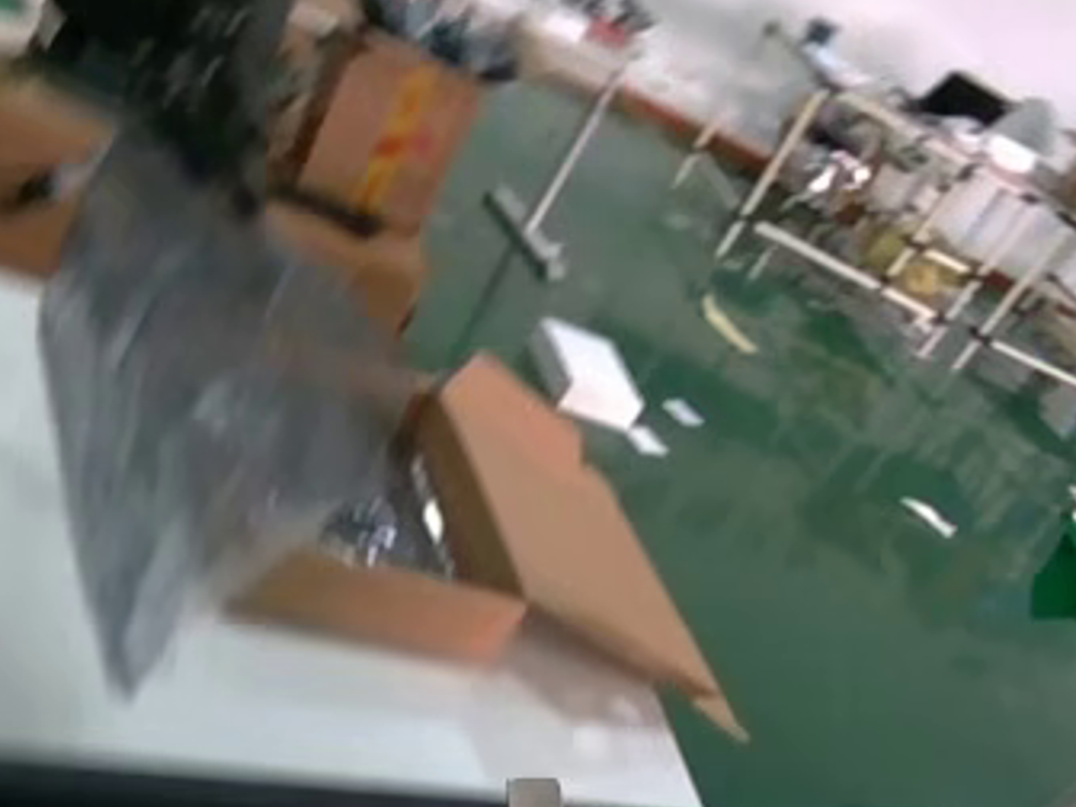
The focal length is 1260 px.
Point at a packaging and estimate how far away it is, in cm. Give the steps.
Pixel: (395, 110)
Endpoints: (349, 211), (413, 47)
Size in the image = √((413 - 349)² + (211 - 47)²) = 176 px
Physical size ≈ 27.2 cm
Depth = focal length × physical size / size in the image = 1260 × 27.2 / 176 = 194.7 cm
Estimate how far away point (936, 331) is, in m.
4.714
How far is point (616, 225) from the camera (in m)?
4.054
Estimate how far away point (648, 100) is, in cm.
484.7
